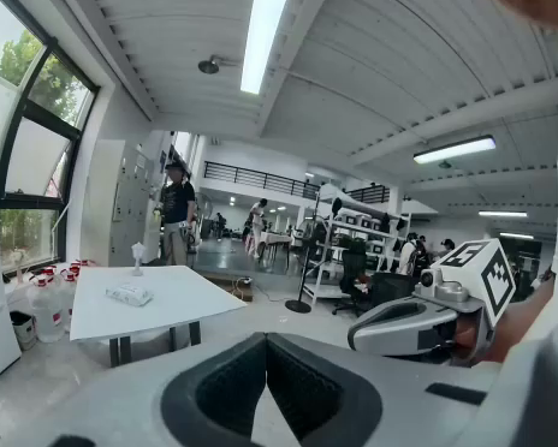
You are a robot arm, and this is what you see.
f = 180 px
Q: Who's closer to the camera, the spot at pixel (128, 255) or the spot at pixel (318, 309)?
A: spot at pixel (128, 255)
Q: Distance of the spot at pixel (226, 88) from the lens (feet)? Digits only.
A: 7.2
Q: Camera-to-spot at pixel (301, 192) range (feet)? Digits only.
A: 17.1
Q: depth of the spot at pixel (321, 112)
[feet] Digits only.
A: 8.0
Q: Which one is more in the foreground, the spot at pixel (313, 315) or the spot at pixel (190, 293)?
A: spot at pixel (190, 293)
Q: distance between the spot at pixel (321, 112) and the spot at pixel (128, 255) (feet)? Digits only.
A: 10.9
